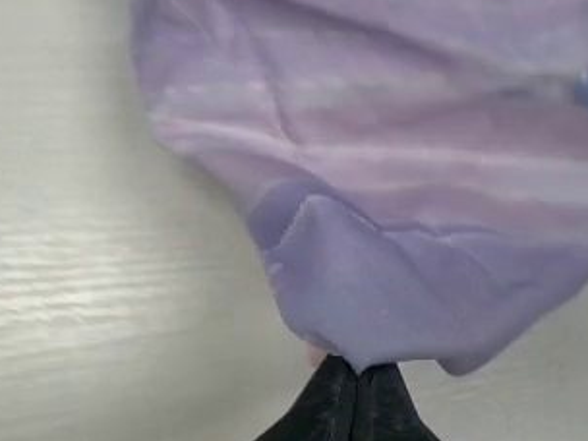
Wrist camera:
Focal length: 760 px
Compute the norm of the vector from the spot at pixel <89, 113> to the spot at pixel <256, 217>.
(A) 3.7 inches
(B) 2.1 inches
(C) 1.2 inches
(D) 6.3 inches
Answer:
B
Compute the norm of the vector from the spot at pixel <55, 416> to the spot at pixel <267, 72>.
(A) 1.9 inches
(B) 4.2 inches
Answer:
B
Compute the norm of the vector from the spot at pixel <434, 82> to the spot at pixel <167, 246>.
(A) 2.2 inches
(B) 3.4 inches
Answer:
B
